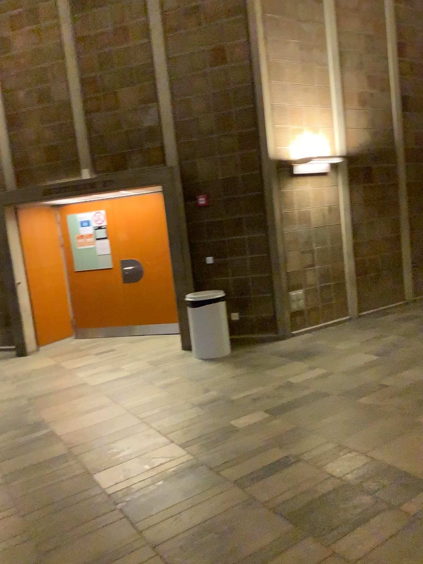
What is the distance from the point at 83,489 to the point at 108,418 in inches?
41.2

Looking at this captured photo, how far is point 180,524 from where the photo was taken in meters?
2.36

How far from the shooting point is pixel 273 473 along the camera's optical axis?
2723mm

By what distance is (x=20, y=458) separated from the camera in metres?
3.31

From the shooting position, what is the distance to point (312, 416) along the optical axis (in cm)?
342

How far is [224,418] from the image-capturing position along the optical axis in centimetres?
357

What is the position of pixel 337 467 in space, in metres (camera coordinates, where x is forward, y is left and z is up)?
(2.70, -0.73, -1.10)

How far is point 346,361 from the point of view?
4.57 m

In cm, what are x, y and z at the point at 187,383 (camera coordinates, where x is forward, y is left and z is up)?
(453, 22, -104)

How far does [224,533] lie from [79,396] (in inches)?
101

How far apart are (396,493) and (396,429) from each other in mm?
733

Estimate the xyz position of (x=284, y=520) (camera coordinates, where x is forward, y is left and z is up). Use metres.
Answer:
(2.30, -0.36, -1.20)

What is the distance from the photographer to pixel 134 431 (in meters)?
3.52

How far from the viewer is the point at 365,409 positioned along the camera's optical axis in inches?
134

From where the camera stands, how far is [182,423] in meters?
3.58
